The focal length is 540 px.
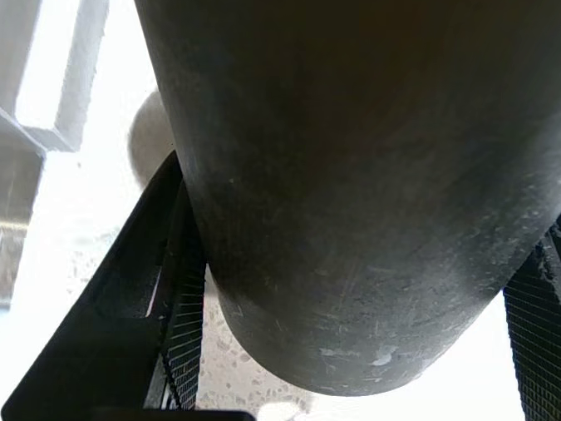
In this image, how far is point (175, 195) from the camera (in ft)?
0.34

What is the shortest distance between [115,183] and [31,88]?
0.199ft

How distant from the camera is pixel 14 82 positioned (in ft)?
0.78

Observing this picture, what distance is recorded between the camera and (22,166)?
29.2cm

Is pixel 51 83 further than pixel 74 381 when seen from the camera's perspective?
Yes

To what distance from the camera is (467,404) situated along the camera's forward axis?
0.872 ft

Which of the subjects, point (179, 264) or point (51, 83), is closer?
point (179, 264)

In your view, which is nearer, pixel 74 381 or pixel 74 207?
pixel 74 381

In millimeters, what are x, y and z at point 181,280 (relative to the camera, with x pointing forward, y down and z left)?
(92, 12, 16)

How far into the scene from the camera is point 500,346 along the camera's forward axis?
275 mm

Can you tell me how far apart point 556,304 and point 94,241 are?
23.6 cm

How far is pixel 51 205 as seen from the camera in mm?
279

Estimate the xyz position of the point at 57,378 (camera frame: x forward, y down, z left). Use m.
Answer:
(0.074, 0.022, 0.030)

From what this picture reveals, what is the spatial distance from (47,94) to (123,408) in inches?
8.53

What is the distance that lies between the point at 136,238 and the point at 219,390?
187 millimetres

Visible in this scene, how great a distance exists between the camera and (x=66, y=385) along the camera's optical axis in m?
0.07

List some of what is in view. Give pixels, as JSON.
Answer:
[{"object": "dark cup", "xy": [356, 87]}]

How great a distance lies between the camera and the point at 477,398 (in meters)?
0.27
